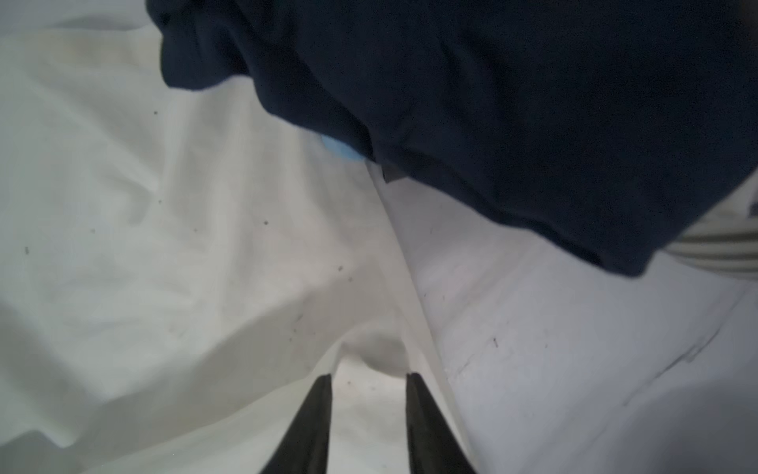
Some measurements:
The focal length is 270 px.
- Should the TCP slide left or right to align with the folded navy t-shirt at column 492, row 103?
= right
- what's the forward distance to the folded navy t-shirt at column 492, row 103 from the fingertips along the gripper's axis
Report lengths in cm. Number only.
= 3.4
- Report the folded navy t-shirt at column 492, row 103's offset above or below the gripper's aim line in the tool frame. Report lengths in cm.
= up: 8.4
